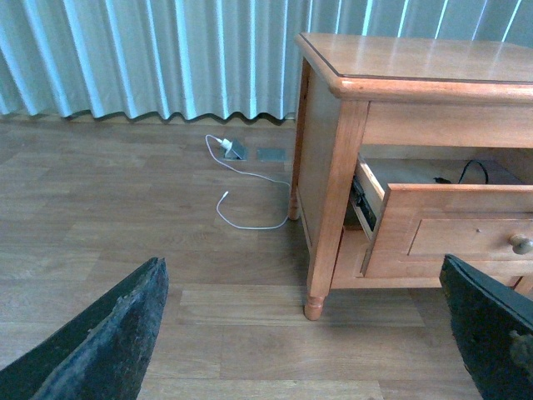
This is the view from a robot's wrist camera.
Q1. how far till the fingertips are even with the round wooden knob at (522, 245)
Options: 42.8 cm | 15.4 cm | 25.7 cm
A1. 25.7 cm

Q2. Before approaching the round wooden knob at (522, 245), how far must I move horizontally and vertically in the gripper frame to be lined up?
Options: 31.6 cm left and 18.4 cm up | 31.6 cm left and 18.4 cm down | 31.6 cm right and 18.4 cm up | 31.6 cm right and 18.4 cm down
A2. 31.6 cm right and 18.4 cm down

